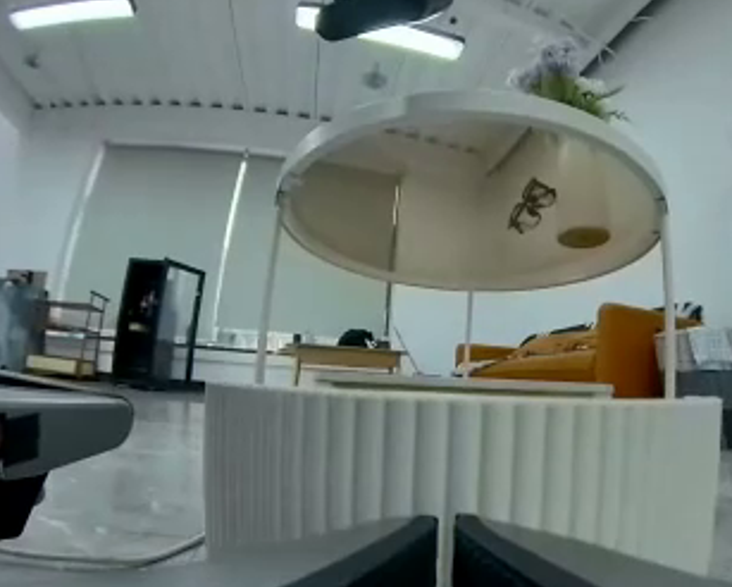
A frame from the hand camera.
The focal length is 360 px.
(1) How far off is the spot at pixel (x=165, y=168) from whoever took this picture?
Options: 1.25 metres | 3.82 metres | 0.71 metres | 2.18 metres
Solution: 3.82 metres
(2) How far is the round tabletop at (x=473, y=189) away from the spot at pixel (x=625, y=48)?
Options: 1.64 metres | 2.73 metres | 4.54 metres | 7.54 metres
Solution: 2.73 metres
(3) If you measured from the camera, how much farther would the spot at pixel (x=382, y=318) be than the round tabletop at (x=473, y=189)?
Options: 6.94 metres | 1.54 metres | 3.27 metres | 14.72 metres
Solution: 3.27 metres
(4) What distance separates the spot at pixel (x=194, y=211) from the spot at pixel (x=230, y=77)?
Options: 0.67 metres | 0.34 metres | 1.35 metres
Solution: 1.35 metres
